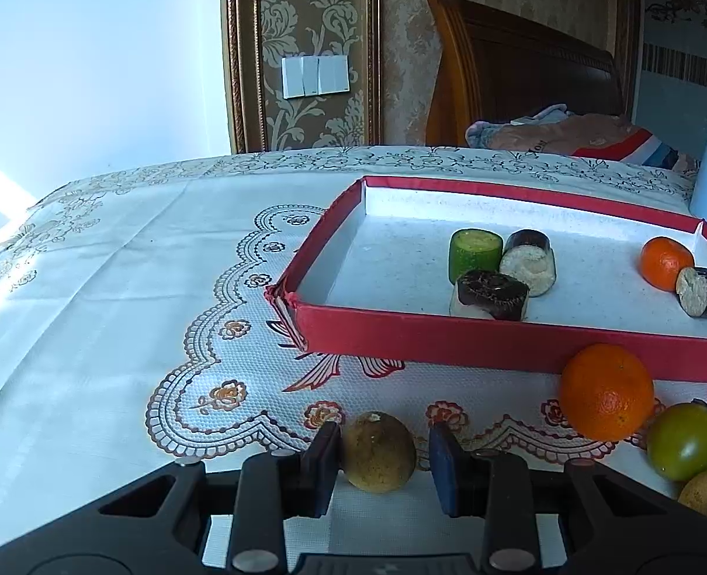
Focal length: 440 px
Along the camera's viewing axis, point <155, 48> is 26.3 in out.
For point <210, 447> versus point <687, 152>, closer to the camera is point <210, 447>.
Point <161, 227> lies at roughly 14.9 in from the camera.
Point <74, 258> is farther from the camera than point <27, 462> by 7.3 in.
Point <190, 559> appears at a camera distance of 2.1 in.
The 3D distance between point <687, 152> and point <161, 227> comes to 149.1 in.
